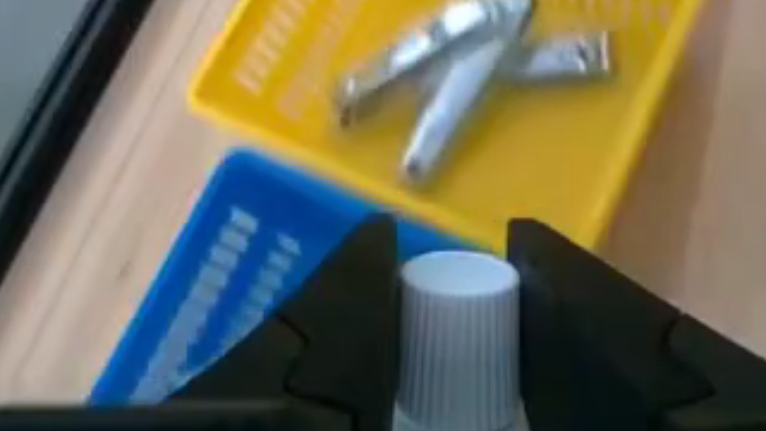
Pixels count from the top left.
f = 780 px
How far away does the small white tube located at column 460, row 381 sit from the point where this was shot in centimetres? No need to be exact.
about 9 centimetres
